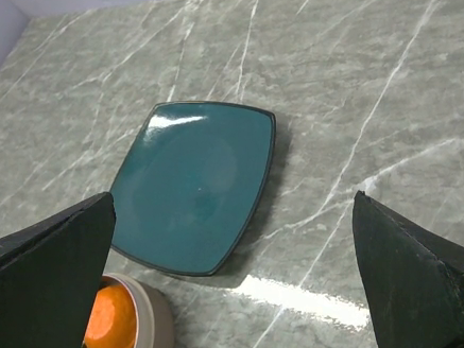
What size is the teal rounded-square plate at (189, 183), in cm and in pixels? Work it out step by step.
Actual size ≈ 18.4 cm
Edge pixels: (159, 268), (217, 103)
Apparent size = √((217 − 159)² + (268 − 103)²) = 175 px
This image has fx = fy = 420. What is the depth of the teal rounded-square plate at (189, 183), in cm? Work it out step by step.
Depth = focal length × actual size / apparent size = 420 × 18.4 / 175 = 44.2 cm
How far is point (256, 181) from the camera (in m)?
0.39
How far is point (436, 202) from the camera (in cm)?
33.2
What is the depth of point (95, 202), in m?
0.13
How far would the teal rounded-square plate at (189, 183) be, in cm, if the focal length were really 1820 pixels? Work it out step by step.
Depth = focal length × actual size / apparent size = 1820 × 18.4 / 175 = 191.4 cm
